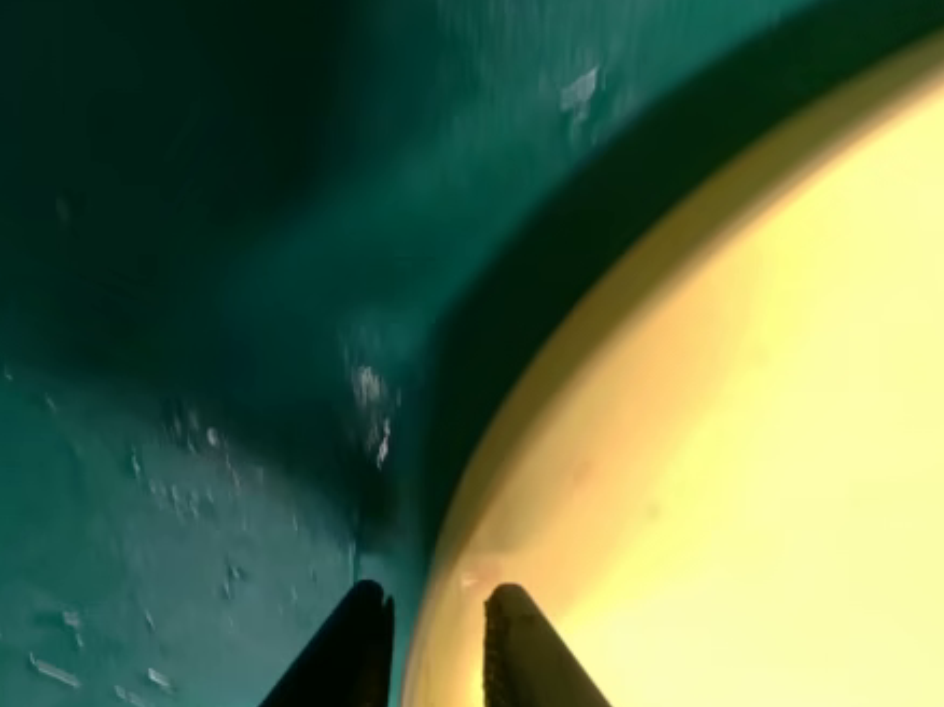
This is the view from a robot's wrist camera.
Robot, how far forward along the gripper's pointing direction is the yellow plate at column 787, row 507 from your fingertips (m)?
0.014 m.
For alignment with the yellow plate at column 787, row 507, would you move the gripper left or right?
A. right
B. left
A. right
